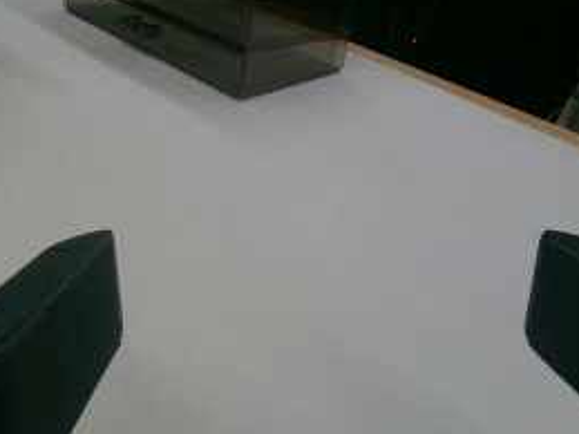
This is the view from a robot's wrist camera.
Question: Give me the depth of point (450,21).
Answer: Roughly 1.850 m from the viewpoint.

Question: The box at (222,10) is how far from point (401,282)?
Answer: That's roughly 0.226 m.

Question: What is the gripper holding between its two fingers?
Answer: Nothing

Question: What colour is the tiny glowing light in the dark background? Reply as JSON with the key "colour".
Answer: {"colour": "red"}

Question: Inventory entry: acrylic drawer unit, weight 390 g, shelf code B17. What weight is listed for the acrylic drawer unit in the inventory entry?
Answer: 390 g

Question: Let me know the depth of point (220,265).
Answer: About 0.209 m.

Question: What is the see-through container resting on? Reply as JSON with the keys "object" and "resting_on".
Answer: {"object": "see-through container", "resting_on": "white tabletop"}

